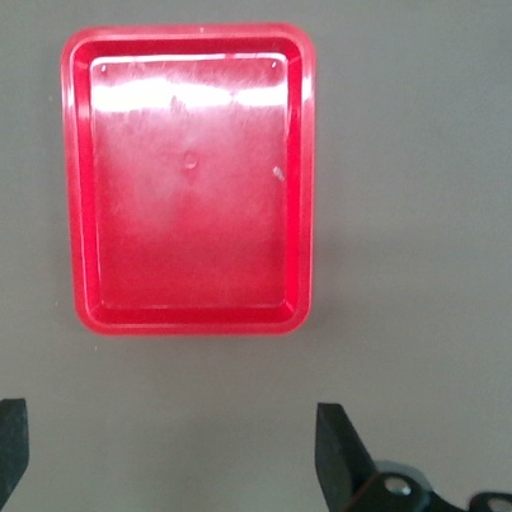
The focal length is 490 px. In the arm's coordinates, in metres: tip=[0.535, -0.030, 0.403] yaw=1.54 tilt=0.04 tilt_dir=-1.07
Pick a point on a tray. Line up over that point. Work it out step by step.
Tray: at (189, 118)
Going straight down, the gripper lands at: (207, 238)
Offset right in the picture ~ -0.019 m
Offset up in the picture ~ 0.134 m
Picture right, in the arm's axes = (cos(yaw), sin(yaw)) = (cos(1.54), sin(1.54)) = (0.031, 1.000)
Picture up, in the arm's axes = (-sin(yaw), cos(yaw)) = (-1.000, 0.031)
Move = offset right * picture right + offset up * picture up = -0.019 * (0.031, 1.000) + 0.134 * (-1.000, 0.031) = (-0.135, -0.015) m
New position = tip + move = (0.535, -0.030) + (-0.135, -0.015) = (0.400, -0.045) m
Distance to move = sqrt((-0.135)**2 + (-0.015)**2) = 0.136 m
Lined up before moving (within 0.02 m)? 0.136 >= 0.02, so no
